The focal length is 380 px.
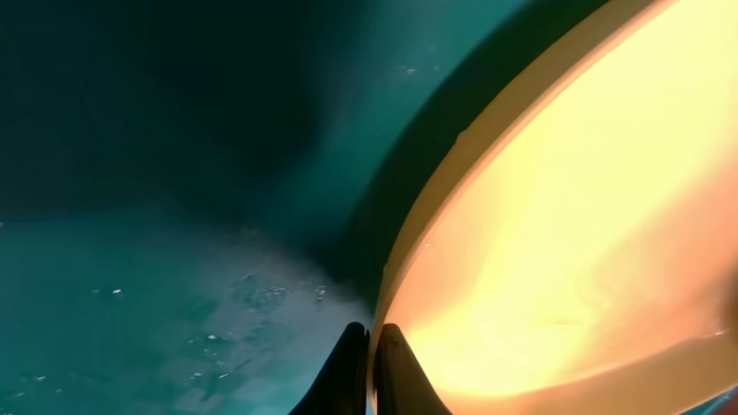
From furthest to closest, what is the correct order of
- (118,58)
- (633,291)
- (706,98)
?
(633,291), (706,98), (118,58)

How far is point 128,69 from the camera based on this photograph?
0.062 metres

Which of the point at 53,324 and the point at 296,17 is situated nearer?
the point at 296,17

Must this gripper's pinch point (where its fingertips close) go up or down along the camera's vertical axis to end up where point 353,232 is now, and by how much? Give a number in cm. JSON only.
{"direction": "up", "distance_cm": 2.8}

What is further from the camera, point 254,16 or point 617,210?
point 617,210

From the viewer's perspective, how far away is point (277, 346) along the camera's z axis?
11.0cm

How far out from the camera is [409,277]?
9.2 cm

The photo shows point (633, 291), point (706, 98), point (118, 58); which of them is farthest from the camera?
point (633, 291)

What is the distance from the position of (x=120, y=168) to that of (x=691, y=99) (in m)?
0.120

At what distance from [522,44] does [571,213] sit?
0.147 feet

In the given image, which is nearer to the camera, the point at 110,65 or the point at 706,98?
the point at 110,65

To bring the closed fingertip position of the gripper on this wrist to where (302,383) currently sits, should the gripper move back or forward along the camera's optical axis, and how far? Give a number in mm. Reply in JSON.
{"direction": "forward", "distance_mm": 28}

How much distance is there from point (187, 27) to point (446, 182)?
55 mm

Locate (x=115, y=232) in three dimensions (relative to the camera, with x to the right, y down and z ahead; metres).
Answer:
(-0.053, 0.005, 0.078)

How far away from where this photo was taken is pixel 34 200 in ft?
0.231

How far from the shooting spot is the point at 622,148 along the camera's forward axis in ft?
0.277

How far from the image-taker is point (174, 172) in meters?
0.073

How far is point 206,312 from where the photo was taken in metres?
0.096

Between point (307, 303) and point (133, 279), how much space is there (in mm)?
42

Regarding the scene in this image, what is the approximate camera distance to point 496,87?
72 mm

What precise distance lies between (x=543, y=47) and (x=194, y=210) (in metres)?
0.076

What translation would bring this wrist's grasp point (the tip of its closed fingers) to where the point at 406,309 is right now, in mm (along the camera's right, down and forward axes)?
(10, -7, 2)

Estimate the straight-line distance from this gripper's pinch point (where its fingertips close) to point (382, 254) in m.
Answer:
0.022

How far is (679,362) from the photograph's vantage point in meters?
0.150

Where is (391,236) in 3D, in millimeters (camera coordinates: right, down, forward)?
(5, 7, 94)

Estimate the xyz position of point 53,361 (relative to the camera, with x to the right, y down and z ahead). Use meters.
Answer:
(-0.080, 0.039, 0.094)

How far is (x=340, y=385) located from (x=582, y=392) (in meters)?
0.122
